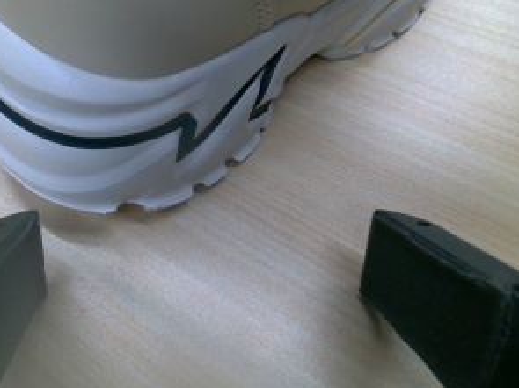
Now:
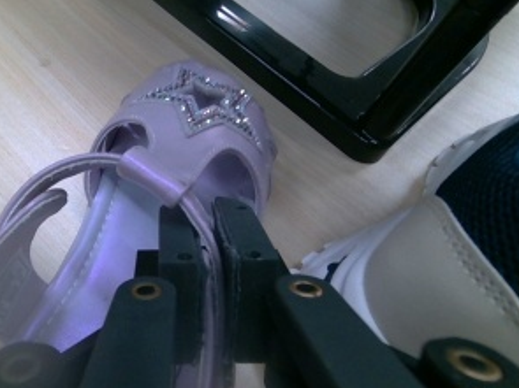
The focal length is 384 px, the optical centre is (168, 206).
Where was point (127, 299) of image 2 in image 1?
on the gripper
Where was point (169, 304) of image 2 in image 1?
on the gripper
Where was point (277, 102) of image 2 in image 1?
out of view
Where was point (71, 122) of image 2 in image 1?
out of view
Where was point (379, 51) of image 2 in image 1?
out of view
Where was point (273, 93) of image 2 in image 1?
out of view
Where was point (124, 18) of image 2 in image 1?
out of view
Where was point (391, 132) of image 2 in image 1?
out of view
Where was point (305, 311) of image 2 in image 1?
on the gripper
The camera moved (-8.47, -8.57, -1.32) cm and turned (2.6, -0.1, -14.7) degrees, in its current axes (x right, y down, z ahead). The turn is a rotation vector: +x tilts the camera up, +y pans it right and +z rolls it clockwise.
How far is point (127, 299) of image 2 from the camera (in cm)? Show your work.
In image 1: it moves with the camera, so can't triangulate
Depth ≈ 6.8 cm
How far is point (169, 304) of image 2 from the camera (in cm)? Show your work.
In image 1: it moves with the camera, so can't triangulate
Depth ≈ 6.7 cm
